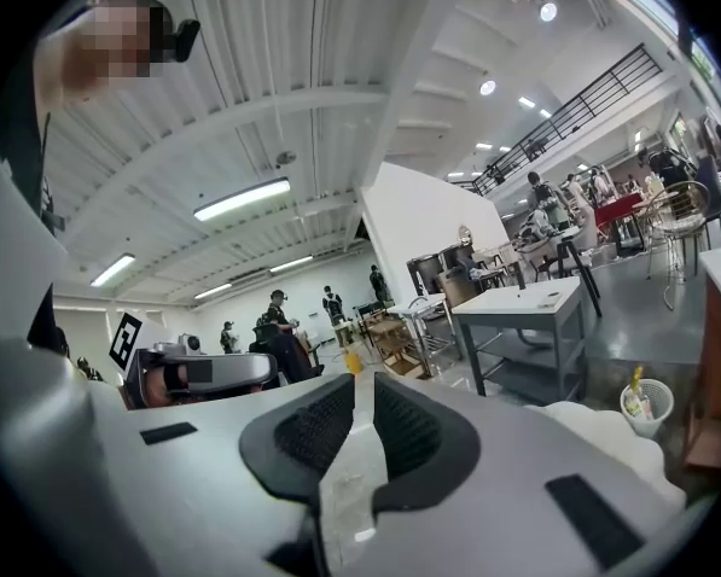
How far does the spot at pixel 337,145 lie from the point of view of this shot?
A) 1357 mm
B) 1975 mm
B) 1975 mm
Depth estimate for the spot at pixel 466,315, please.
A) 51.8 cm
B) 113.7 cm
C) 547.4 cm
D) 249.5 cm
B) 113.7 cm
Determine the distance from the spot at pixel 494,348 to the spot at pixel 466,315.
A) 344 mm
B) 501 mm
A) 344 mm
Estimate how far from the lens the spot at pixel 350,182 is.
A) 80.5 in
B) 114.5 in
B) 114.5 in
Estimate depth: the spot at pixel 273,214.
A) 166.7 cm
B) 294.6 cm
B) 294.6 cm
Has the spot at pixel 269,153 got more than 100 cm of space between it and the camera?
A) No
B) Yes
B) Yes
